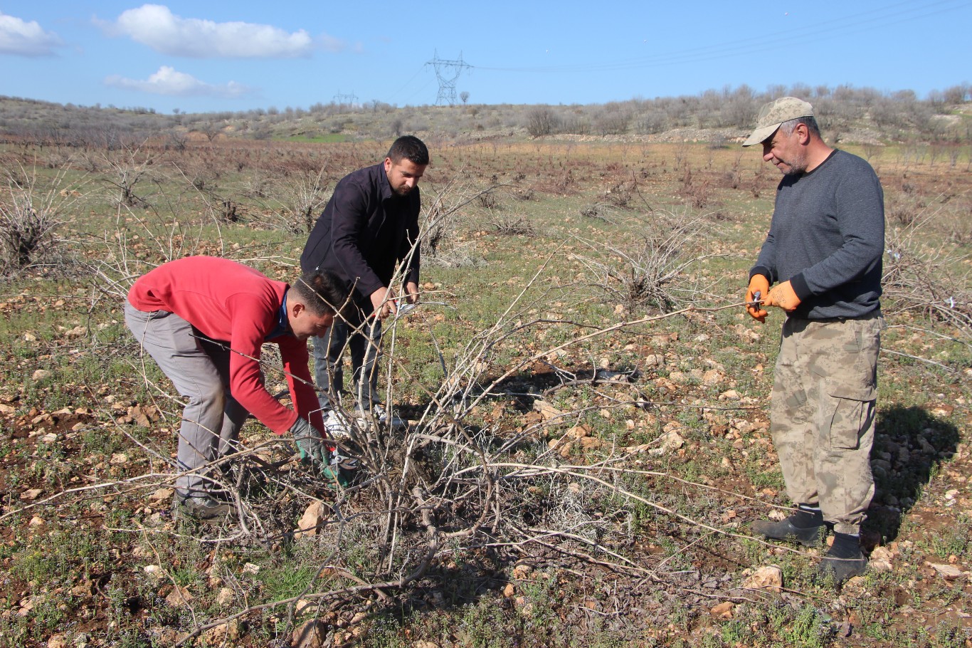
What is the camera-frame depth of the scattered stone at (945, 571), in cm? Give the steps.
Edges: (926, 563), (963, 573)
Actual size across the view ≈ 16.1 cm
Size in the image = √((963 − 926)² + (573 − 563)²) = 38 px
Focal length ≈ 610 px
Depth = focal length × actual size / size in the image = 610 × 16.1 / 38 = 258.4 cm
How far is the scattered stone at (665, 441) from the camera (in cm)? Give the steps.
Edges: (648, 452), (683, 438)
Actual size across the view ≈ 22.1 cm
Size in the image = √((683 − 648)² + (452 − 438)²) = 38 px
Depth = focal length × actual size / size in the image = 610 × 22.1 / 38 = 354.8 cm
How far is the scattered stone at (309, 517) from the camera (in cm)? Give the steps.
Edges: (320, 501), (297, 539)
Actual size across the view ≈ 19.1 cm
Size in the image = √((320 − 297)² + (539 − 501)²) = 44 px
Depth = focal length × actual size / size in the image = 610 × 19.1 / 44 = 264.8 cm
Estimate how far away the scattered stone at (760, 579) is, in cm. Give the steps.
Edges: (743, 582), (782, 584)
Actual size across the view ≈ 16.1 cm
Size in the image = √((782 − 743)² + (584 − 582)²) = 39 px
Depth = focal length × actual size / size in the image = 610 × 16.1 / 39 = 251.8 cm
